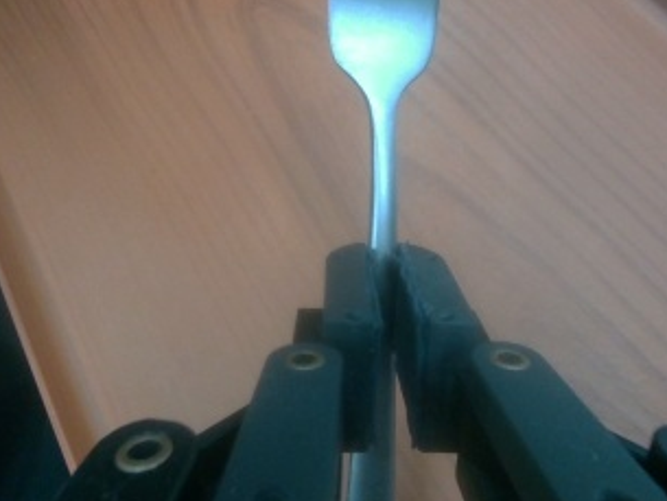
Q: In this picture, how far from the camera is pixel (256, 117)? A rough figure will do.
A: 19 cm
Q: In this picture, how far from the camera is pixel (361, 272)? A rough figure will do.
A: 9 cm
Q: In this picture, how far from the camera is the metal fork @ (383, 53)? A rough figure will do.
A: 10 cm
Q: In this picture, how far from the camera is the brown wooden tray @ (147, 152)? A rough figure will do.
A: 20 cm
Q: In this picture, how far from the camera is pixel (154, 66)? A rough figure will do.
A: 21 cm
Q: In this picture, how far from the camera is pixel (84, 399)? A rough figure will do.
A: 18 cm
